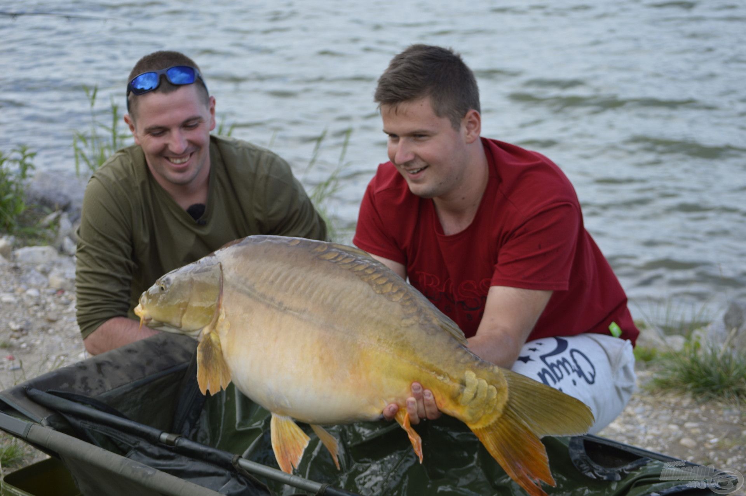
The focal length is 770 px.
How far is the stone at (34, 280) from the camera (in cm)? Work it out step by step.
Opposite edges: (21, 279), (47, 279)
Physical size ≈ 12.7 cm
Size in the image = 47 - 21 = 26 px
Depth = focal length × physical size / size in the image = 770 × 12.7 / 26 = 376.1 cm
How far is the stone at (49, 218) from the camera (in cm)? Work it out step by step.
Opposite edges: (40, 226), (61, 210)
Physical size ≈ 15.4 cm
Size in the image = √((61 - 40)² + (226 - 210)²) = 26 px
Depth = focal length × physical size / size in the image = 770 × 15.4 / 26 = 456.1 cm
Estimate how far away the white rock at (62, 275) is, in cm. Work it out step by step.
Opposite edges: (47, 276), (74, 276)
Physical size ≈ 13.4 cm
Size in the image = 74 - 47 = 27 px
Depth = focal length × physical size / size in the image = 770 × 13.4 / 27 = 382.1 cm
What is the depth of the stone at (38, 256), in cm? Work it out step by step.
Opposite edges: (13, 255), (58, 254)
Physical size ≈ 23.2 cm
Size in the image = √((58 - 13)² + (255 - 254)²) = 45 px
Depth = focal length × physical size / size in the image = 770 × 23.2 / 45 = 397.0 cm
